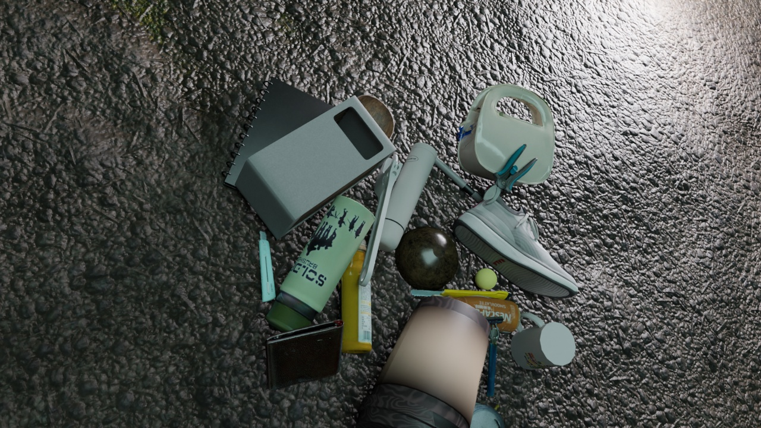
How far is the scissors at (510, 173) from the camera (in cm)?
103.9
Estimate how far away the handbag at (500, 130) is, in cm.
111.0
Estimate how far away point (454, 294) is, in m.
0.986
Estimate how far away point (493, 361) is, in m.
0.939
